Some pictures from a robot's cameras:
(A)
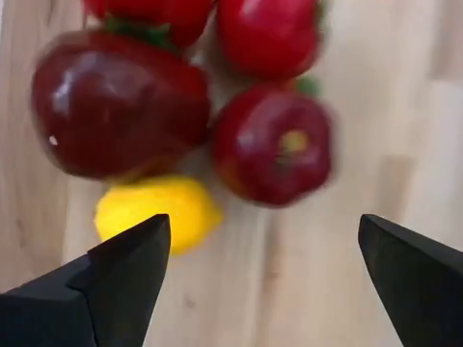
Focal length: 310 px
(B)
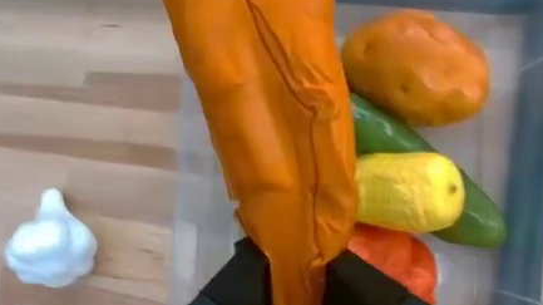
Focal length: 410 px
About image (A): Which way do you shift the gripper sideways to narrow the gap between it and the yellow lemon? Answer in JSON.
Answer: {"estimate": "left"}
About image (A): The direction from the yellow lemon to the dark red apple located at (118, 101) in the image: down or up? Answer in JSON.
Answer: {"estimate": "up"}
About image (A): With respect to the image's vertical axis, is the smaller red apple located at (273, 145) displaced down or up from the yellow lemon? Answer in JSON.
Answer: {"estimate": "up"}
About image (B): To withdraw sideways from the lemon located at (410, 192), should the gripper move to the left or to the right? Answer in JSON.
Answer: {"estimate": "left"}
